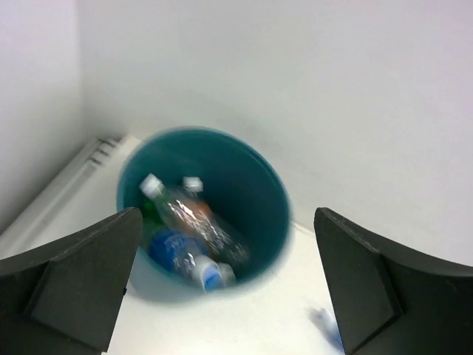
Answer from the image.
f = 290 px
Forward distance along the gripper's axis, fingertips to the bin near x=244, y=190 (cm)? ~22.9cm.
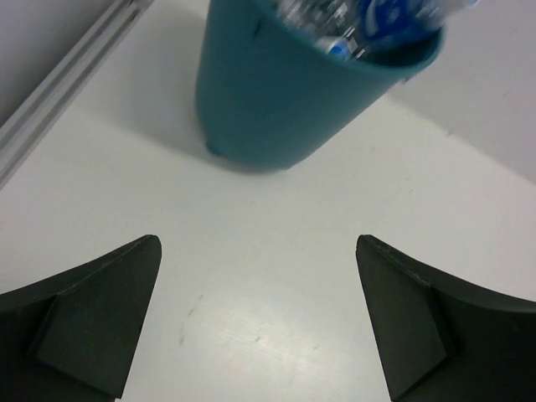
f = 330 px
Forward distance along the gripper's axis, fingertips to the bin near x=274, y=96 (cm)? ~20.9cm.
